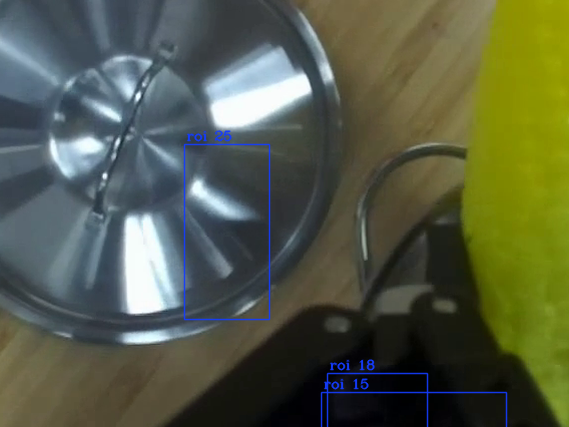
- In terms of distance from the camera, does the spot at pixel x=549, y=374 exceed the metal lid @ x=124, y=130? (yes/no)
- No
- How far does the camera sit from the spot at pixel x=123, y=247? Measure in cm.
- 22.6 centimeters
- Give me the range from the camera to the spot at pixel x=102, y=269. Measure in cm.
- 22.6 centimeters
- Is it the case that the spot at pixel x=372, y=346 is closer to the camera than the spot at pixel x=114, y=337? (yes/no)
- Yes
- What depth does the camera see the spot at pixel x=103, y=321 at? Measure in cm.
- 22.8 centimeters
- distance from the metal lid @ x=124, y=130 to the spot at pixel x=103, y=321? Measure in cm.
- 5.6 centimeters
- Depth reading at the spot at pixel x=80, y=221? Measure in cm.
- 22.6 centimeters
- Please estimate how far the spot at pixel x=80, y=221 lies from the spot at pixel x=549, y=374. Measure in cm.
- 14.2 centimeters
